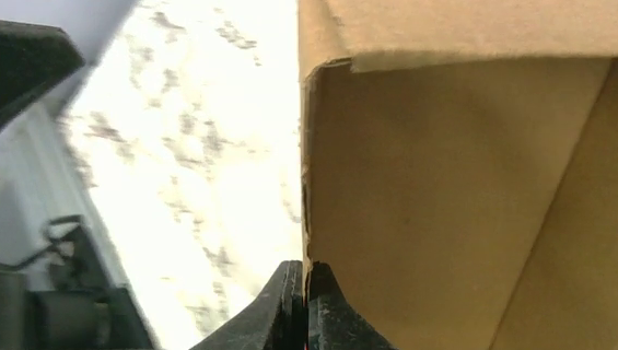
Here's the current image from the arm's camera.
| the surface at (126, 151) observed depth | 457mm. |
| the surface at (32, 18) observed depth | 507mm. |
| the surface at (37, 305) observed depth | 382mm. |
| the surface at (168, 168) observed depth | 420mm. |
| the surface at (95, 277) observed depth | 445mm. |
| the surface at (130, 174) observed depth | 447mm. |
| the surface at (14, 290) camera depth | 352mm. |
